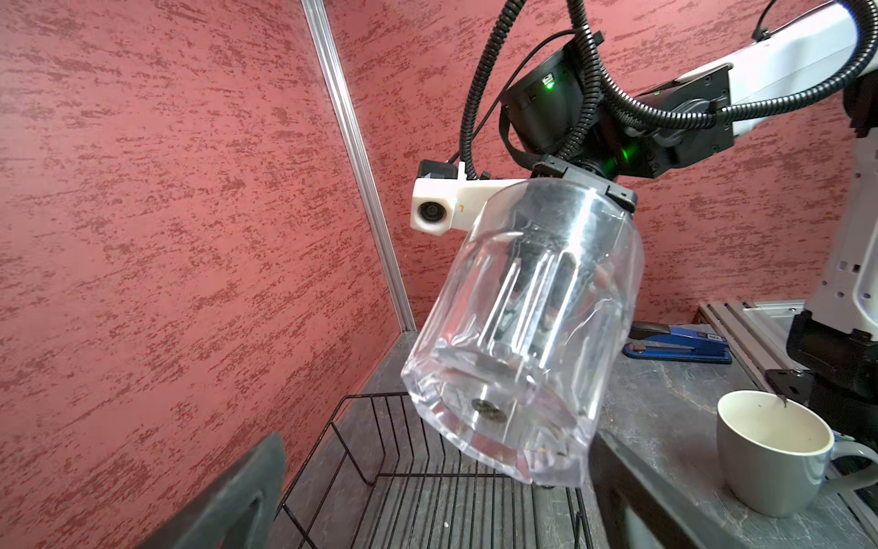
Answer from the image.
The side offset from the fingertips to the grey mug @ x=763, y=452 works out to 324 millimetres right.
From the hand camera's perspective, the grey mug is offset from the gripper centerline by 198 millimetres down.
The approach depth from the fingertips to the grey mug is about 132 millimetres.
